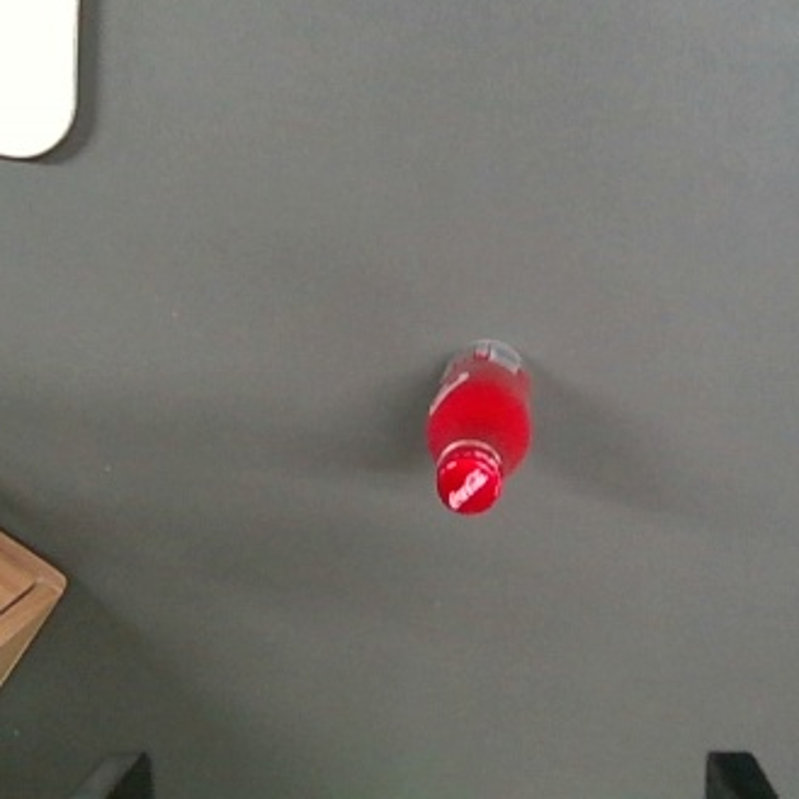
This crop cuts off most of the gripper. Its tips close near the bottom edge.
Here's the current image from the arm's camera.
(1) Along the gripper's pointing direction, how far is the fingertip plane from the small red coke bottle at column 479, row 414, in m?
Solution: The small red coke bottle at column 479, row 414 is 0.280 m ahead.
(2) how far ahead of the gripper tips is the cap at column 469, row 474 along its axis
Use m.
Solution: That'd be 0.234 m.
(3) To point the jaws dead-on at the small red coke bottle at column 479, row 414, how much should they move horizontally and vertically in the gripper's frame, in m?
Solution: To line the gripper up with the small red coke bottle at column 479, row 414 in its own frame, it should move 0.009 m right and 0.034 m up.
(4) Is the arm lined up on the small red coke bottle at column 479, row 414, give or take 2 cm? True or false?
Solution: false
